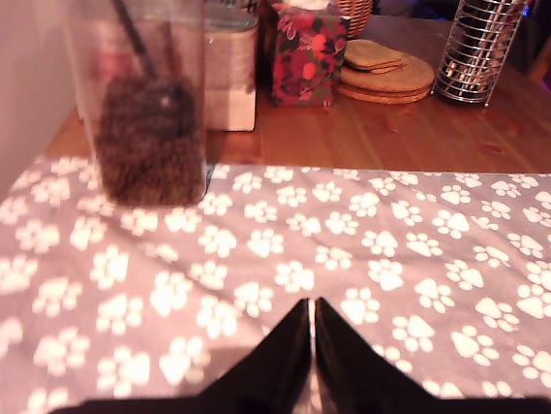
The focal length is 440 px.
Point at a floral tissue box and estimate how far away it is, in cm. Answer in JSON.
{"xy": [304, 44], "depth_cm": 57.3}
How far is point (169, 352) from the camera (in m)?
0.290
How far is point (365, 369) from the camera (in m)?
0.086
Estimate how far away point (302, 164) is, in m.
0.498
